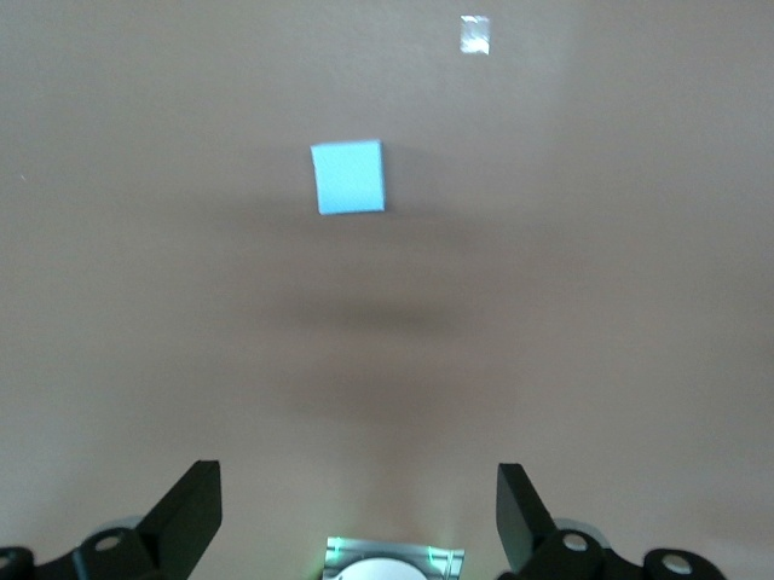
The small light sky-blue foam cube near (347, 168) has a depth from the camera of 426 millimeters.
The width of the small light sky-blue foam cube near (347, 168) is 61 millimeters.
